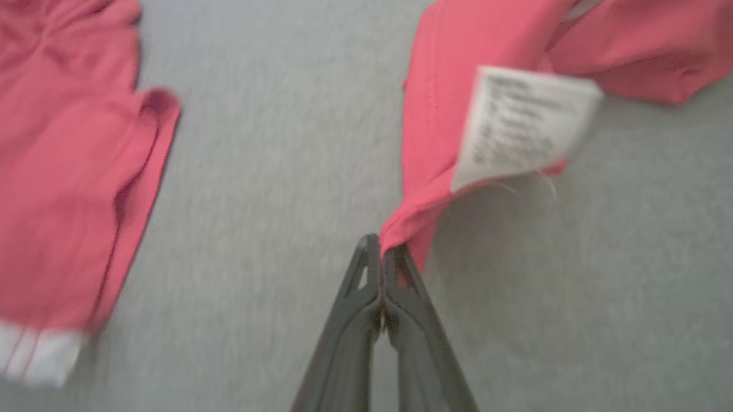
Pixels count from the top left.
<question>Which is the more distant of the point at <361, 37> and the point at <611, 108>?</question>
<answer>point at <361, 37></answer>
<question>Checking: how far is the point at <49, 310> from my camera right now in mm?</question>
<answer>121</answer>
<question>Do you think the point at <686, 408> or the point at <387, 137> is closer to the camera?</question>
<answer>point at <686, 408></answer>
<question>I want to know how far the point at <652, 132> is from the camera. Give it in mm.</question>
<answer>157</answer>
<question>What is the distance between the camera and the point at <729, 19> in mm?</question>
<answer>146</answer>
